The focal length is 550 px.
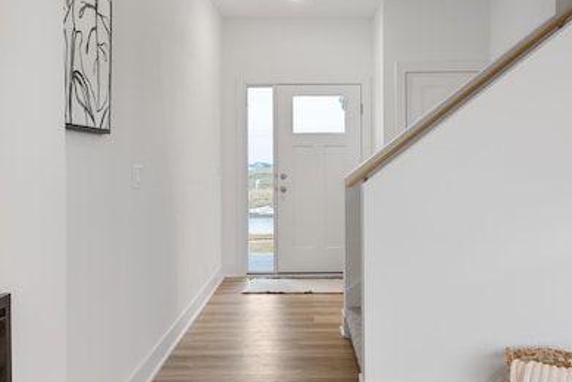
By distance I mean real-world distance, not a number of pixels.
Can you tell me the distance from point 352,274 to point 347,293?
0.41 ft

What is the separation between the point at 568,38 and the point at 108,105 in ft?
6.51

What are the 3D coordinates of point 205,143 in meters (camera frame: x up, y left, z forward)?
(0.40, 0.67, 4.53)

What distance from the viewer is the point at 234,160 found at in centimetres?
543

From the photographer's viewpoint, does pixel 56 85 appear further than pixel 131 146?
No

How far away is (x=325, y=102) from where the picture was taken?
542 cm

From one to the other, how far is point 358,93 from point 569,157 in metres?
3.17

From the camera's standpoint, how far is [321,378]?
2.87 metres

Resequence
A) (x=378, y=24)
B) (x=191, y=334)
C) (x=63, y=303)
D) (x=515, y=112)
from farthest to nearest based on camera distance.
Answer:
(x=378, y=24), (x=191, y=334), (x=515, y=112), (x=63, y=303)

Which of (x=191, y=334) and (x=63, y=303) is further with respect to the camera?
(x=191, y=334)

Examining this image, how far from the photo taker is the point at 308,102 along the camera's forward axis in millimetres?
5407

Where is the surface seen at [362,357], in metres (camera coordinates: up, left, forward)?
(-0.76, -0.35, 2.52)

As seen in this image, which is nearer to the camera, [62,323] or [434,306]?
[62,323]

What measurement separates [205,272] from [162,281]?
4.61 ft

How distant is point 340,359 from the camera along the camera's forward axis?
3123mm

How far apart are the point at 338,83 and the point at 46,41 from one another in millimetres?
4104

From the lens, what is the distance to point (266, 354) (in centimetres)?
321

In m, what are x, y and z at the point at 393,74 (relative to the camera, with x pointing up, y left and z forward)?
(1.03, -0.95, 4.75)

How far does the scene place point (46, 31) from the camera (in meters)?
1.45

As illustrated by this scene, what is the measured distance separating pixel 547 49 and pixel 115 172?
196 cm

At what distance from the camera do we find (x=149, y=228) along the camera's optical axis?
2.86 metres

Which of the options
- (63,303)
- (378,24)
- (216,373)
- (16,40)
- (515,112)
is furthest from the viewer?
(378,24)

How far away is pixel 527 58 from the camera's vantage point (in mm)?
2358
